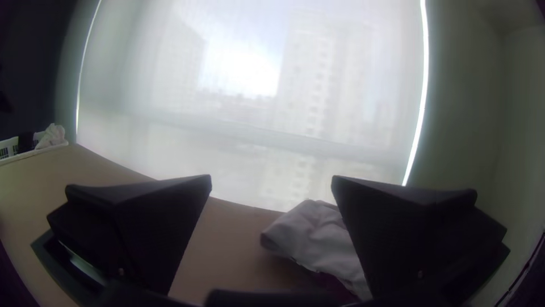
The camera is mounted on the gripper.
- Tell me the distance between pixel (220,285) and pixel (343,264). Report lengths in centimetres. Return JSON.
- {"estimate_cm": 20.7}
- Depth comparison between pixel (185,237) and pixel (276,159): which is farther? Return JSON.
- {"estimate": "pixel (276,159)"}
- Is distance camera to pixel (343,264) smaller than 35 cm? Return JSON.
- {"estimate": true}
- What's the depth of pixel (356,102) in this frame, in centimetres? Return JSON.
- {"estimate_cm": 68.8}
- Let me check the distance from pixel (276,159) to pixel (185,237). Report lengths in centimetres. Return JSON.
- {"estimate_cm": 67.5}
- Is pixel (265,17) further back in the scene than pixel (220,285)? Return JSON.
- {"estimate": true}
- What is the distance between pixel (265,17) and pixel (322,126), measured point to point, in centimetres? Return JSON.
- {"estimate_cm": 48.4}
